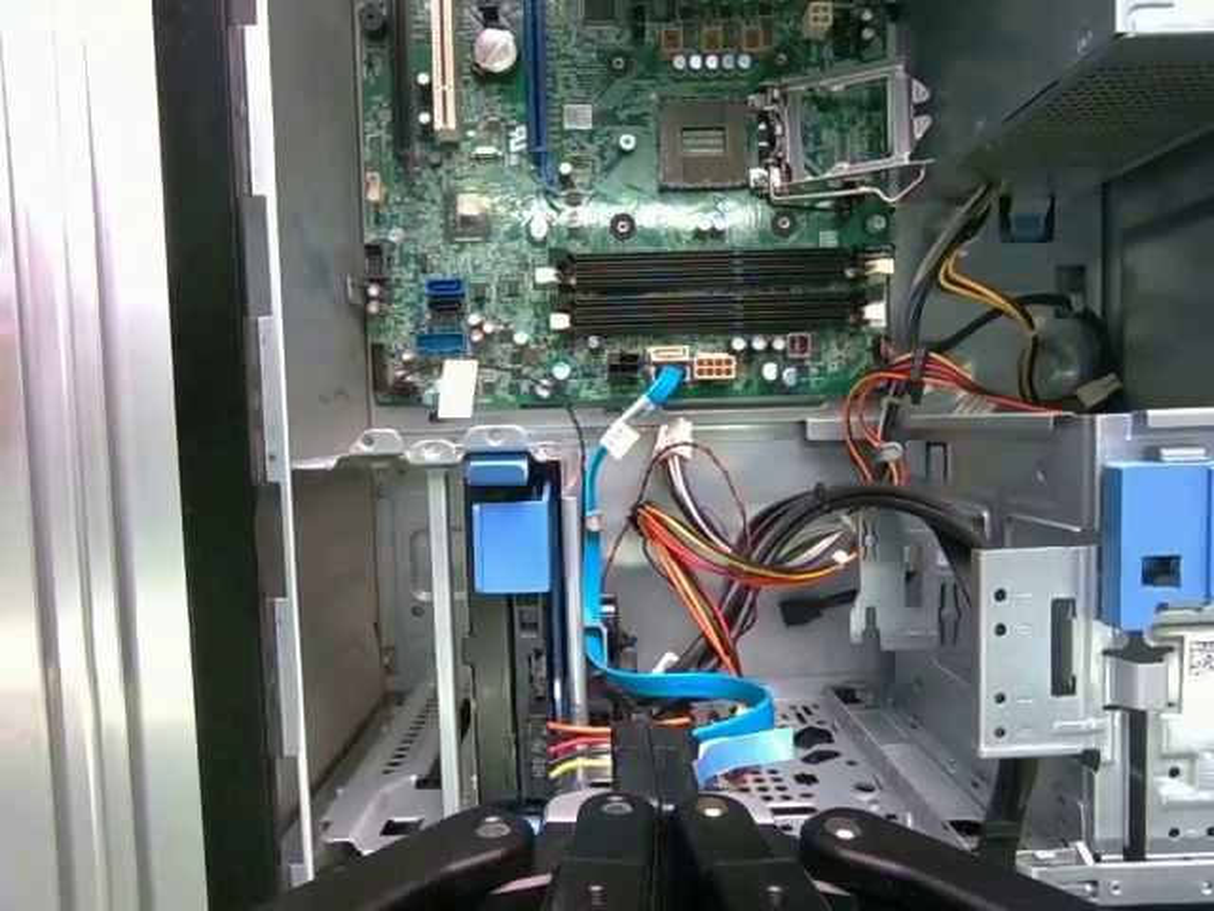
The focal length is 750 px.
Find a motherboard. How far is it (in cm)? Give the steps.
Location: (617, 188)
Endpoints: (365, 203), (888, 203)
Size in pixels = 888 - 365 = 523 px
Physical size ≈ 24.3 cm
Distance = focal length × physical size / size in pixels = 750 × 24.3 / 523 = 34.8 cm
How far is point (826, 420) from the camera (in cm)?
35.8
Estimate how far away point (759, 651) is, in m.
0.378
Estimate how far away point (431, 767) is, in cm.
26.8
